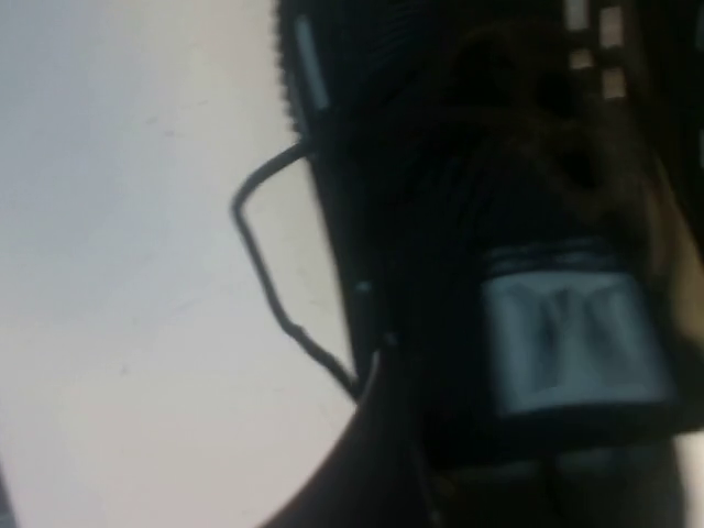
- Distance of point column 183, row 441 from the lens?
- Approximately 36.5 cm.
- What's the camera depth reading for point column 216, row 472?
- Around 36.7 cm.
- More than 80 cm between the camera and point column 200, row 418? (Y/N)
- N
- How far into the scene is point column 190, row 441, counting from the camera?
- I'd estimate 36.6 cm.
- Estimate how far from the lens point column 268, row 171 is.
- About 40.0 cm.
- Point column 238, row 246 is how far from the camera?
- Maybe 38.8 cm.
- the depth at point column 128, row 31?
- It's roughly 39.2 cm from the lens.
